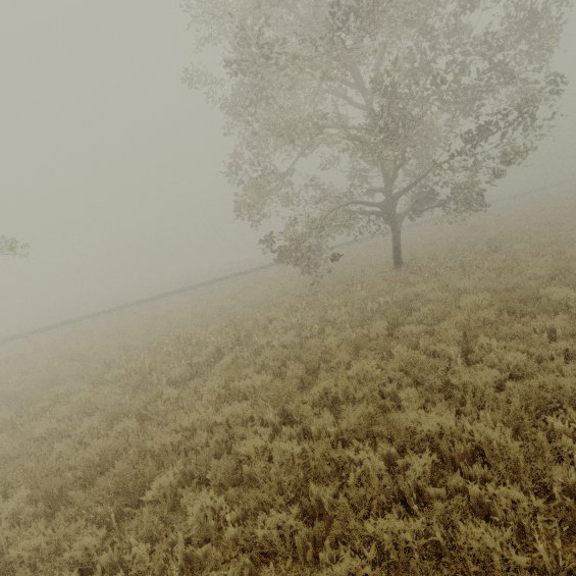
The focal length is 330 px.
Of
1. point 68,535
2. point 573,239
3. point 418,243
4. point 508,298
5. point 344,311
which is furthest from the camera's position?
point 418,243

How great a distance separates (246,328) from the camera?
11.8 m

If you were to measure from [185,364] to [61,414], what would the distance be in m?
3.38

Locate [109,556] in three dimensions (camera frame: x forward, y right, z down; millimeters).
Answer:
(4167, -2259, 3392)

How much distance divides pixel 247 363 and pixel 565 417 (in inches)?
271

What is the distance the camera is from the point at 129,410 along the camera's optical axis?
7.69 metres

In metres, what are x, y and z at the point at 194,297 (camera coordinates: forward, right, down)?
(23.98, -6.90, 0.67)

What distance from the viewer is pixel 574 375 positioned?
5510 millimetres

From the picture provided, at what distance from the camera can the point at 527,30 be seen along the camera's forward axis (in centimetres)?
1218

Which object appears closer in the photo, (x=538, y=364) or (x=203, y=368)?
(x=538, y=364)

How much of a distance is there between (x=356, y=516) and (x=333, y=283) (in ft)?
44.9

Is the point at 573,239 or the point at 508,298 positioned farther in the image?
the point at 573,239

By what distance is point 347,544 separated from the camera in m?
3.52

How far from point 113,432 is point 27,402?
5.44 metres

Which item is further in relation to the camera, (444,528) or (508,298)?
(508,298)

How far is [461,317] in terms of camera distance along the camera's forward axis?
26.4ft

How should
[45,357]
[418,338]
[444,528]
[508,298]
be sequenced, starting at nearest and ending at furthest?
[444,528]
[418,338]
[508,298]
[45,357]

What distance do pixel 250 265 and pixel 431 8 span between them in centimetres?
3226

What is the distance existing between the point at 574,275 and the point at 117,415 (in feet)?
44.0

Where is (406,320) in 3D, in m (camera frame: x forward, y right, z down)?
(9.53, 3.44, 0.95)

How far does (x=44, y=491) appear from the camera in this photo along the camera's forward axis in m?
5.38

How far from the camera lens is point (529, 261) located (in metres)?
12.6

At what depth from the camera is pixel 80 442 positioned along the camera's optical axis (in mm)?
7407
